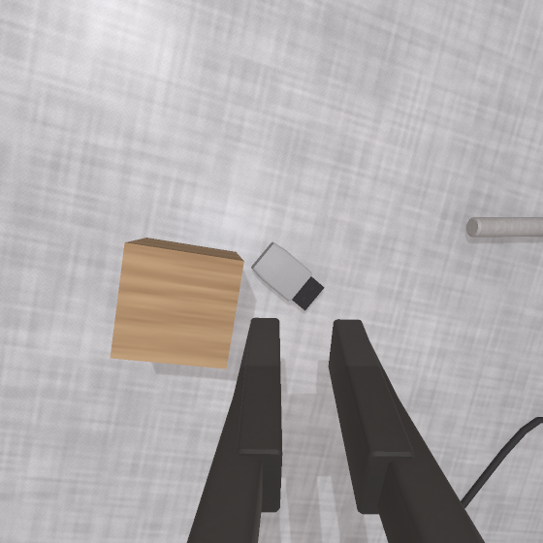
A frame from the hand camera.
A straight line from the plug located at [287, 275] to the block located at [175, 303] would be 2.2 inches long.
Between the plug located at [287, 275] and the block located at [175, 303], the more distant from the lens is the plug.
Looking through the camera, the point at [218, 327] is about 4.7 inches away.
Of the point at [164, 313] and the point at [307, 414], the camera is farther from the point at [307, 414].
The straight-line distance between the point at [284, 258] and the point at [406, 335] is 3.1 inches.
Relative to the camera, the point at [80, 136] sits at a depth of 5.4 inches.
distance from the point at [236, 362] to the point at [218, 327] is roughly 1.9 inches
